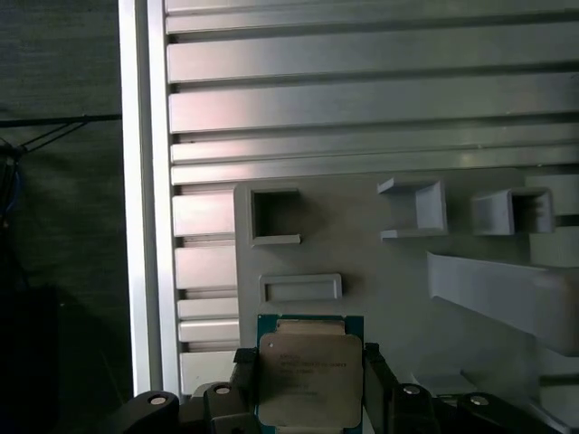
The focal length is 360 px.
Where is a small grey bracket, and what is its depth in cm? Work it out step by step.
Pixel: (427, 212)
Opposite edges: (410, 179), (414, 235)
Span in the image = sqrt((414 - 410)^2 + (235 - 179)^2) = 56 px
True span: about 3.7 cm
Depth = focal length * true span / span in the image = 360 * 3.7 / 56 = 23.8 cm
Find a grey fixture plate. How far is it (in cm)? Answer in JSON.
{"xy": [425, 334], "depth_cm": 26.3}
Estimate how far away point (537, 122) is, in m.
0.275
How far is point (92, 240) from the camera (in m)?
1.134
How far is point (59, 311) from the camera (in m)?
1.124
